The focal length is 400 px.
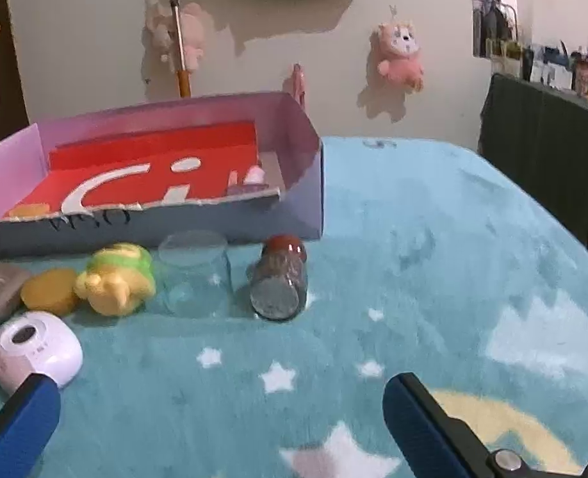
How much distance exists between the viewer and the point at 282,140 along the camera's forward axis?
0.444m

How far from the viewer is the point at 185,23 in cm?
109.9

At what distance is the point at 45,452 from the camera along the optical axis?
4.64 inches

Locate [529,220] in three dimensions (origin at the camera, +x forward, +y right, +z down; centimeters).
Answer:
(29.9, 20.7, -1.9)

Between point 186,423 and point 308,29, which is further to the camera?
point 308,29

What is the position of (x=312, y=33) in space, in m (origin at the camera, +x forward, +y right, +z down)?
(1.224, 0.089, -0.703)

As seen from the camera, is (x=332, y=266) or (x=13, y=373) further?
(x=332, y=266)

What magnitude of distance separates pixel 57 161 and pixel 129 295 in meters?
0.319

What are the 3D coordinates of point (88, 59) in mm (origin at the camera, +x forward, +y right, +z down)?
(1182, -713, -676)

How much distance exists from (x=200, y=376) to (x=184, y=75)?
117.3cm

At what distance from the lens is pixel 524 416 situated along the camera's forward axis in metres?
0.138

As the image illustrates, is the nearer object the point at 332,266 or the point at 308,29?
the point at 332,266

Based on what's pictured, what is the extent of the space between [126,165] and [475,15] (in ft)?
4.666

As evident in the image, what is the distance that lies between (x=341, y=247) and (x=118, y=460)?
0.609 ft

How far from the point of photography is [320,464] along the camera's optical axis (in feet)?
0.416

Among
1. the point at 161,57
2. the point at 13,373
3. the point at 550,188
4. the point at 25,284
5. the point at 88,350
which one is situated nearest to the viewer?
the point at 13,373

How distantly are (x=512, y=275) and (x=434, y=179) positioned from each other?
6.36 inches

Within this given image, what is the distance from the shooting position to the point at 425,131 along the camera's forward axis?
1426mm

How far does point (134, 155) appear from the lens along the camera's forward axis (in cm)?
41.7

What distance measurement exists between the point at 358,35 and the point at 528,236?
3.906 ft

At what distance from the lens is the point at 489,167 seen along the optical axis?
41.5 centimetres

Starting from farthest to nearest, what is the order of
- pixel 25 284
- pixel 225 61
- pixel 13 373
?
pixel 225 61 → pixel 25 284 → pixel 13 373

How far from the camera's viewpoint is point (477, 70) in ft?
4.297
